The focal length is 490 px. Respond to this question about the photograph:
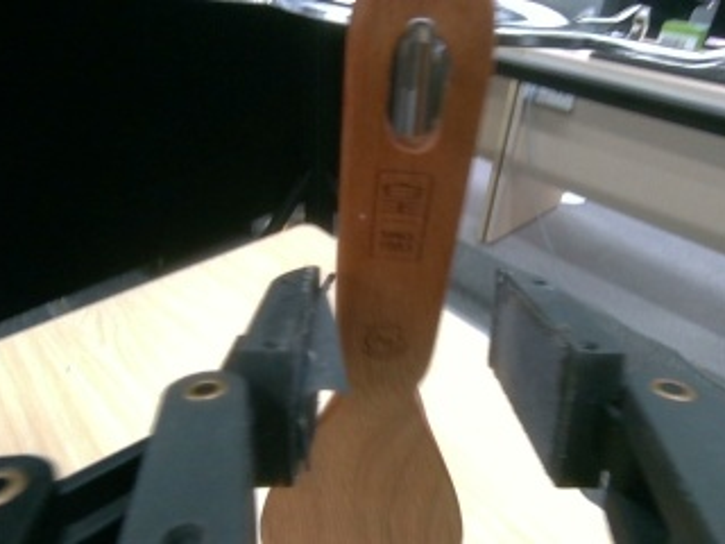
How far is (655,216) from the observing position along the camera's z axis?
1502mm

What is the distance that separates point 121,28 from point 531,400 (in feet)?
3.73

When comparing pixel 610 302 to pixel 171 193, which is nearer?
pixel 171 193

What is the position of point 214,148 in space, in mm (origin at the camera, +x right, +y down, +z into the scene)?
(-387, -323, 1283)

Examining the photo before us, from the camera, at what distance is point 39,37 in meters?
0.87

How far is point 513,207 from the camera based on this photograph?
6.414 ft

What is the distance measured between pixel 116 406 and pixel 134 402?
0.02m

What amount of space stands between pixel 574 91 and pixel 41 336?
3.677ft

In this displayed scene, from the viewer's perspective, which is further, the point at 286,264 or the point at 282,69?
the point at 282,69

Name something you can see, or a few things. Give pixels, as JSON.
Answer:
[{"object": "metal hook", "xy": [415, 85]}, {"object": "wooden spoon", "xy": [397, 282]}]

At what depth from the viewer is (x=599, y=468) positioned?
0.250 feet

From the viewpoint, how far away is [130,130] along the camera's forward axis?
107.9cm

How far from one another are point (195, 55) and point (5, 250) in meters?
0.58

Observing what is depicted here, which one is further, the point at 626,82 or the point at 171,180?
the point at 171,180

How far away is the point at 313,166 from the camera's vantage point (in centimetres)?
163.4

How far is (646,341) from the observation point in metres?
1.56

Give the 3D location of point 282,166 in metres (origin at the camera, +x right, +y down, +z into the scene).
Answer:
(-0.247, -0.323, 1.511)

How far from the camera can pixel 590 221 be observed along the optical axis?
2.18 meters
